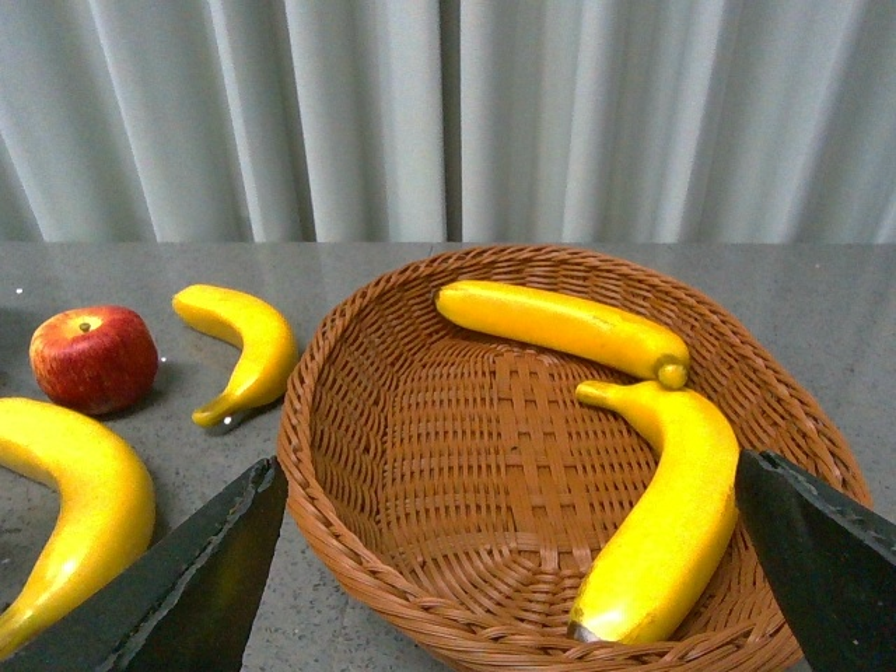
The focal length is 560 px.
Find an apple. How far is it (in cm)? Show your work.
Location: (94, 356)
Endpoints: (81, 308), (107, 412)
Apparent size = sqrt((107 - 81)^2 + (412 - 308)^2) = 107 px
True size: about 7.0 cm
Distance from the camera = focal length * true size / apparent size = 560 * 7.0 / 107 = 36.6 cm
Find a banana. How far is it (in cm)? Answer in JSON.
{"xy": [58, 447], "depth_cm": 29.2}
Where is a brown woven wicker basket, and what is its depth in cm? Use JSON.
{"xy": [458, 493], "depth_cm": 29.1}
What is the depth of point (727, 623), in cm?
21.0
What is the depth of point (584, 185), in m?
0.626
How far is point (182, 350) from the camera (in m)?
0.447
